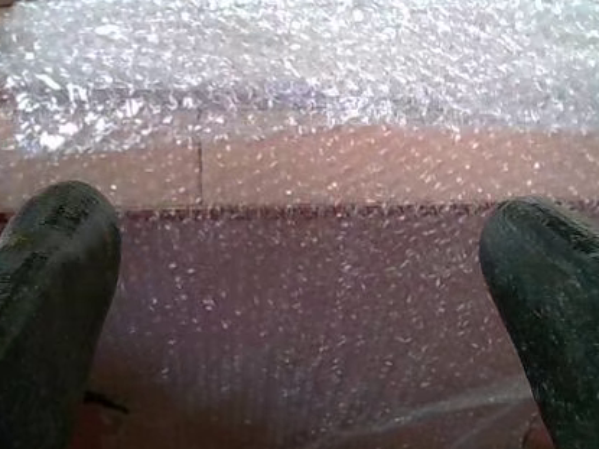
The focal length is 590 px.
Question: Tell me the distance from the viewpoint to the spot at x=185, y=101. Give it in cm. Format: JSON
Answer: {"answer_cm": 29.0}

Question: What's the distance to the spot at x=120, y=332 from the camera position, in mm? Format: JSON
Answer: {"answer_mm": 415}

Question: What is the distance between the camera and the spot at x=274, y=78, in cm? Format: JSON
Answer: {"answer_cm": 29.9}

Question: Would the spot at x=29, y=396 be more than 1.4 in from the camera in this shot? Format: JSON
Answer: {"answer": true}

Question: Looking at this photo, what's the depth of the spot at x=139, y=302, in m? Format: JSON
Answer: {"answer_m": 0.393}

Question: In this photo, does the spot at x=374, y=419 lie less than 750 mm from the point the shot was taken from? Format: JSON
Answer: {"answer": true}

